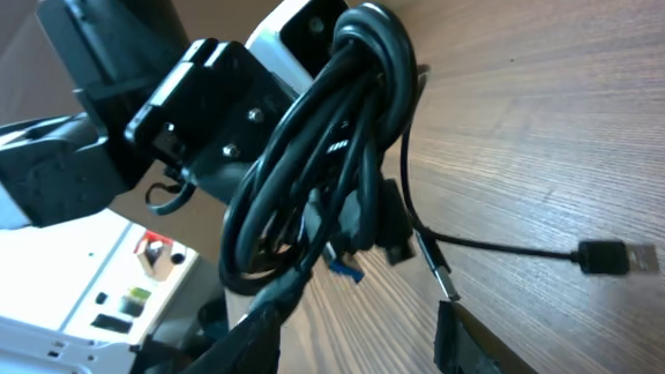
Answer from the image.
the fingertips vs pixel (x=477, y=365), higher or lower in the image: Higher
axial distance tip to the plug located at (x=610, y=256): 123 mm
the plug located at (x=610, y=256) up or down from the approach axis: Down
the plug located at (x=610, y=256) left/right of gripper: Right
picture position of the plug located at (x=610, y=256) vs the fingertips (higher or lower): Higher
